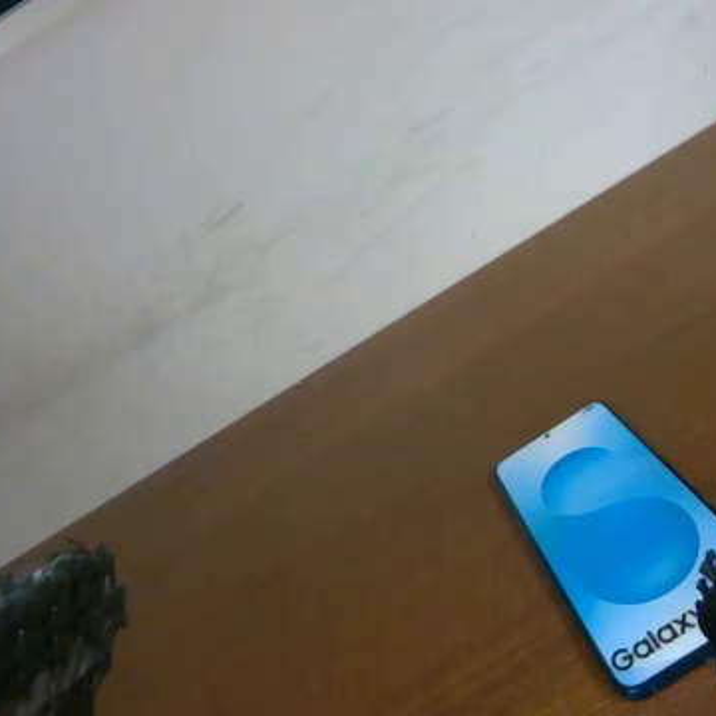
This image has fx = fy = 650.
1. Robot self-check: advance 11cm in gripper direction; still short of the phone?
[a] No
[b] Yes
[b] Yes
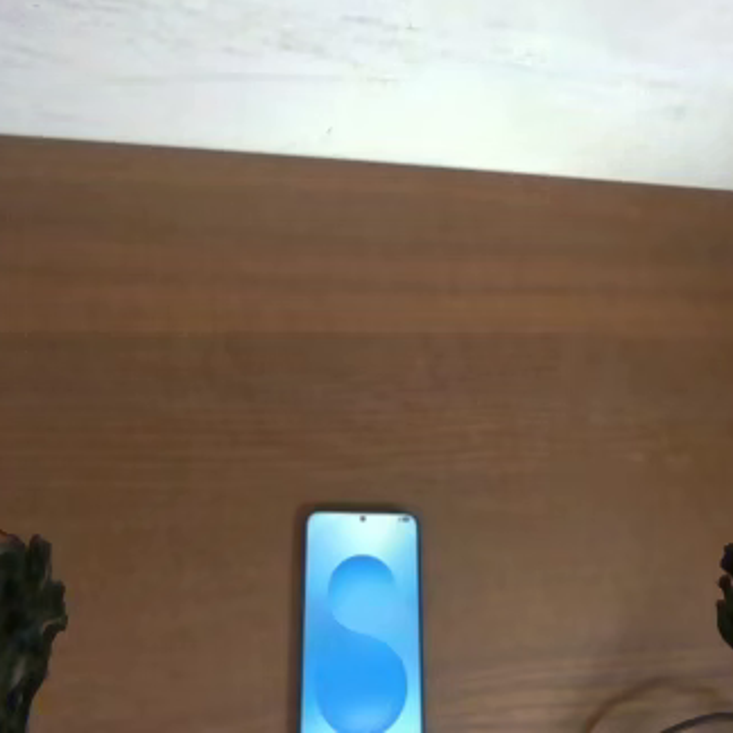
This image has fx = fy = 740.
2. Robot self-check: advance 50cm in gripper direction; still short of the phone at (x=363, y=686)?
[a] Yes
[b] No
[b] No
